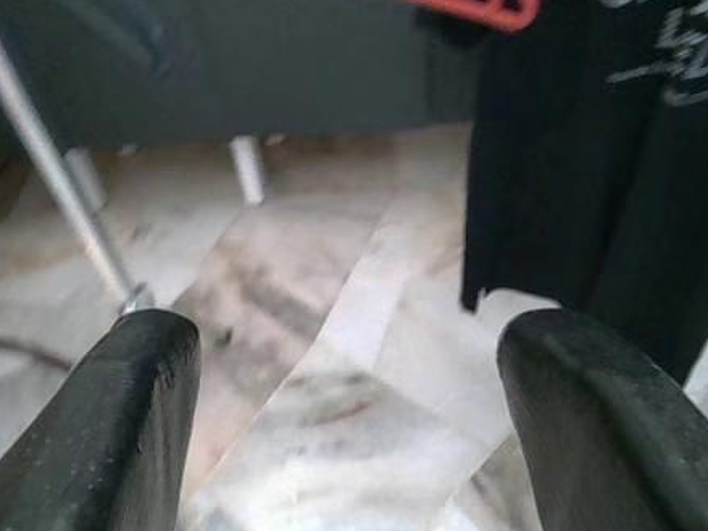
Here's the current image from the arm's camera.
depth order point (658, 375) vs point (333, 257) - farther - point (333, 257)
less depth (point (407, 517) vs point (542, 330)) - point (542, 330)
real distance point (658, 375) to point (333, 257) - 115.1 centimetres
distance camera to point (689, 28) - 51.4 centimetres
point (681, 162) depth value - 56.2 centimetres
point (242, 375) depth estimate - 103.7 centimetres
